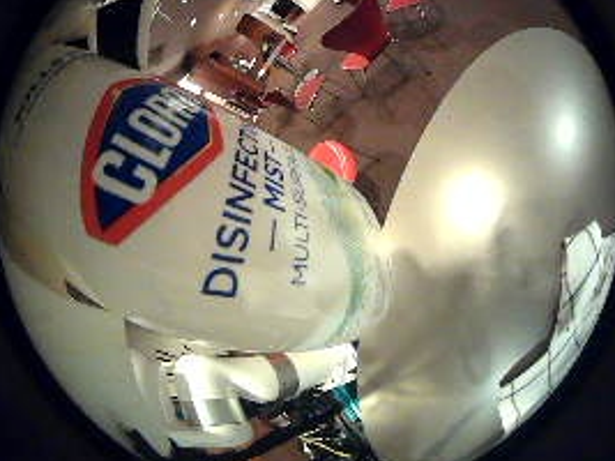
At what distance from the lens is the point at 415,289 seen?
22.5cm

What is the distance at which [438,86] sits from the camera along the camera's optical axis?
2.518 ft

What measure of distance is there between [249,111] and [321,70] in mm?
2699

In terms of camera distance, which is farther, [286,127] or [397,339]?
[286,127]

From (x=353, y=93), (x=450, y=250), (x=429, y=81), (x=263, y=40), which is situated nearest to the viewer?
(x=450, y=250)

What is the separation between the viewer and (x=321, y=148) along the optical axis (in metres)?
0.952

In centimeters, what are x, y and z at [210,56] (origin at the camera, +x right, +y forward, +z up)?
(-284.3, 285.4, 463.8)

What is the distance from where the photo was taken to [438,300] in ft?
0.644

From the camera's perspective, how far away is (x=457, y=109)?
0.577 feet

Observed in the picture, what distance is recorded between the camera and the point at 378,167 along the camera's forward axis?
1.132m

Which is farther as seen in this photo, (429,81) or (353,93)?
(353,93)

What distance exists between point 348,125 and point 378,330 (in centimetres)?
164.6

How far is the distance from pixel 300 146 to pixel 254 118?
121.97 inches

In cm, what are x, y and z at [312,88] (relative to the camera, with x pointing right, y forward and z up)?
(3.6, 119.8, 122.3)

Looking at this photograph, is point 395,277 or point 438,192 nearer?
point 438,192

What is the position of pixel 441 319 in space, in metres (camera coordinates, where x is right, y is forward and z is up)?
(0.174, 0.188, -0.129)

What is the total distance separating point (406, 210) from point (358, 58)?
49.96 inches

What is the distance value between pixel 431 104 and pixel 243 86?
15.839 ft

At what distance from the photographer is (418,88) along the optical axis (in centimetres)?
89.4

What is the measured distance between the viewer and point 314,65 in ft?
6.866

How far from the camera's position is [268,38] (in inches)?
105.93

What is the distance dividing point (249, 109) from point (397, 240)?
503.2cm

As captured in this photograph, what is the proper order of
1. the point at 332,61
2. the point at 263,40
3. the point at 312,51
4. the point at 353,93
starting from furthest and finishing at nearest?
the point at 263,40, the point at 312,51, the point at 332,61, the point at 353,93
